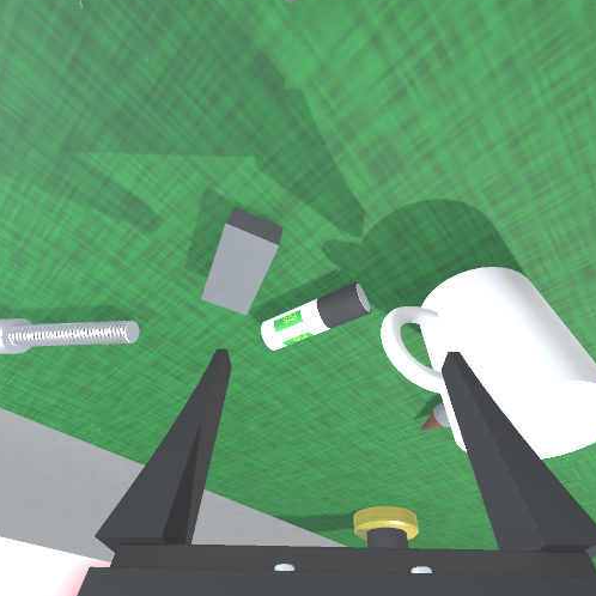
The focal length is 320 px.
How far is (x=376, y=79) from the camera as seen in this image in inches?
5.29

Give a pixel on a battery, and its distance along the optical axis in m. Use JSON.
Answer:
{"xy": [316, 316], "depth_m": 0.197}

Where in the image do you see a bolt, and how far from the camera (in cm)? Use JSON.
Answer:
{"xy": [55, 334], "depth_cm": 22.8}

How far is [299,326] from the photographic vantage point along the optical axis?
202mm

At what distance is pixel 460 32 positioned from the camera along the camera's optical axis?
122 millimetres

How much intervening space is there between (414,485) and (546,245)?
1.100 ft

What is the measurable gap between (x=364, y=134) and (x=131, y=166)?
116mm

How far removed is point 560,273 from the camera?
0.19 metres

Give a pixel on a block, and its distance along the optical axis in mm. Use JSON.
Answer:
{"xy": [241, 261], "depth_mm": 175}

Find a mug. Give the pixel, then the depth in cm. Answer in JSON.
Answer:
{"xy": [510, 359], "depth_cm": 14.0}

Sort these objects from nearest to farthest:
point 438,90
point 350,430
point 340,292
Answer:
point 438,90
point 340,292
point 350,430

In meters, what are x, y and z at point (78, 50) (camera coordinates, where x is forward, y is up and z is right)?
(0.138, 0.102, -0.090)

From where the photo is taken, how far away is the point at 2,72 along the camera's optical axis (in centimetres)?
14.5

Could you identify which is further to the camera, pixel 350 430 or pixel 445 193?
pixel 350 430

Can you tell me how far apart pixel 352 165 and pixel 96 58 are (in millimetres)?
117

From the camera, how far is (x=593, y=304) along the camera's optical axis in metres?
0.20

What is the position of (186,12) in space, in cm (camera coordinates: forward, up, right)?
(12.6, 11.0, -4.3)

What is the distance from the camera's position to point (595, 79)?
12.7 cm

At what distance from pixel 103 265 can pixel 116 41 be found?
4.78 inches

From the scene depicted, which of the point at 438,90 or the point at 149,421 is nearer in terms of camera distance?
the point at 438,90

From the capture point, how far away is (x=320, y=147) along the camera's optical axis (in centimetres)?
15.3
